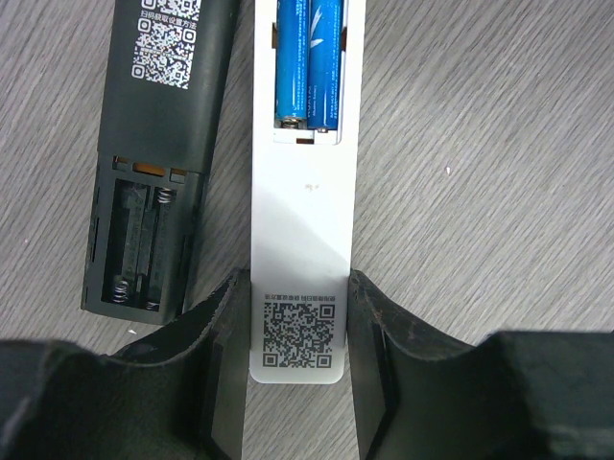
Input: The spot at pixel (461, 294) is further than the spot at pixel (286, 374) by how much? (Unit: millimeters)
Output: Depth difference is 21 millimetres.
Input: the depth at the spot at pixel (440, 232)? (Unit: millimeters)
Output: Roughly 153 millimetres.
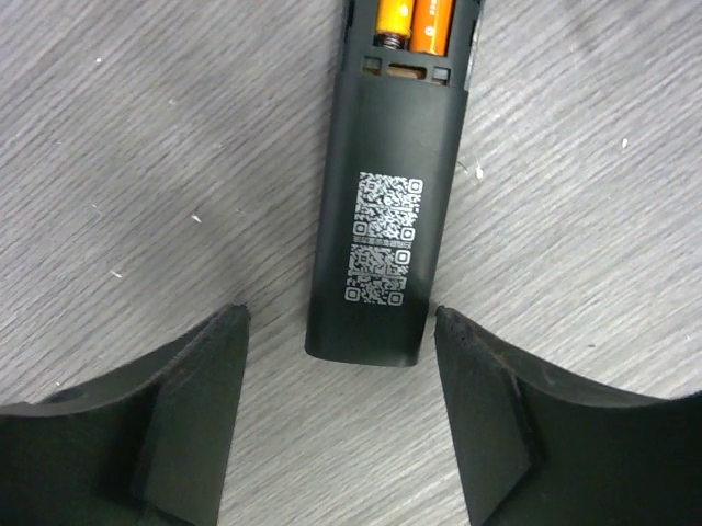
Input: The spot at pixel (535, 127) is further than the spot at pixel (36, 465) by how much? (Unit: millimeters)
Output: Depth difference is 88 millimetres.
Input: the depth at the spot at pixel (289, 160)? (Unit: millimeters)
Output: Roughly 138 millimetres.
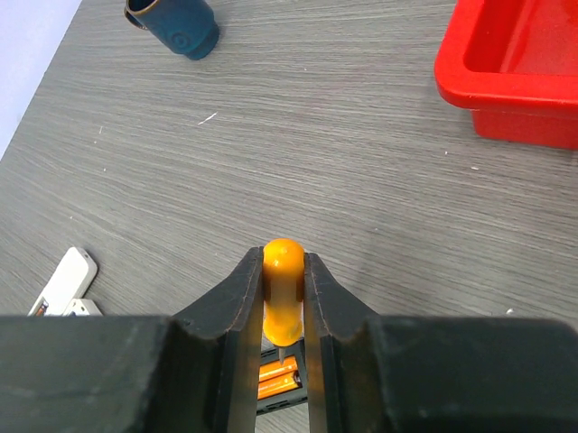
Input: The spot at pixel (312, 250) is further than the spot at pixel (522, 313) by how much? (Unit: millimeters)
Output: Depth difference is 72 millimetres.
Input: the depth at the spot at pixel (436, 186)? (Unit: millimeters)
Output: Roughly 237 millimetres.
